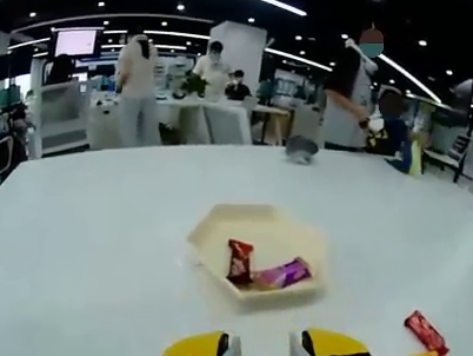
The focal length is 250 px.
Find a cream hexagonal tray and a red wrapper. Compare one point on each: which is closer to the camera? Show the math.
Cream hexagonal tray: pixel (281, 239), depth: about 40.8 cm
Red wrapper: pixel (425, 331), depth: about 25.4 cm
Depths: 25.4 < 40.8
Closer: red wrapper
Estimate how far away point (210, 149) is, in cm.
84.0
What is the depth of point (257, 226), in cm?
42.1
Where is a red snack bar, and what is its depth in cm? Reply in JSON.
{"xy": [239, 271], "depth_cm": 30.6}
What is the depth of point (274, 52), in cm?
482.0
